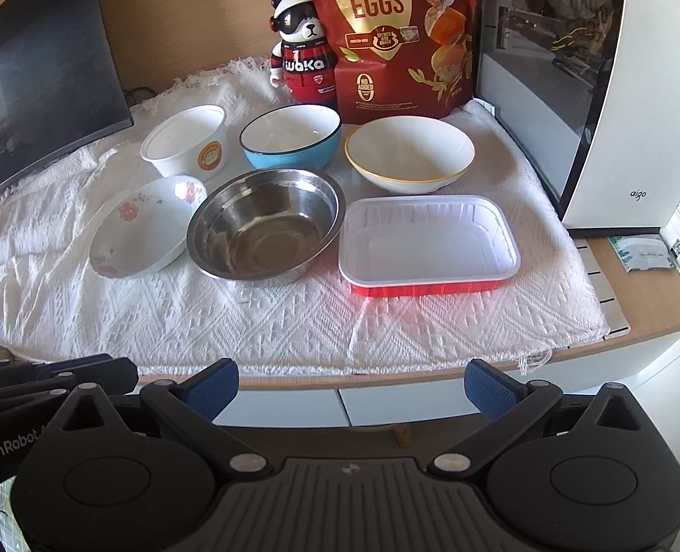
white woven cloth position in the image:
column 272, row 328
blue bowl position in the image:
column 291, row 138
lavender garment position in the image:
Not visible
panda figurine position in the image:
column 302, row 61
